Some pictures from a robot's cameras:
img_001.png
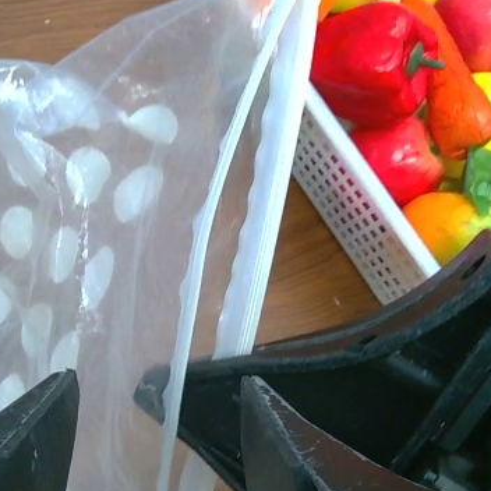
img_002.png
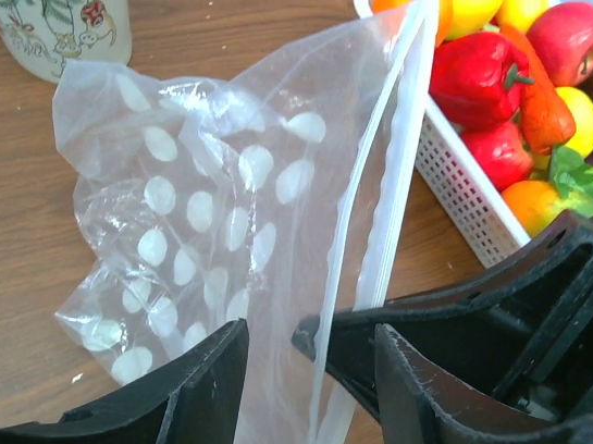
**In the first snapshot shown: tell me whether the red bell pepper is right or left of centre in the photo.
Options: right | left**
right

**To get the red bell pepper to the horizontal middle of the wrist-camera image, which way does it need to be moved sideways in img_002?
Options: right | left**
left

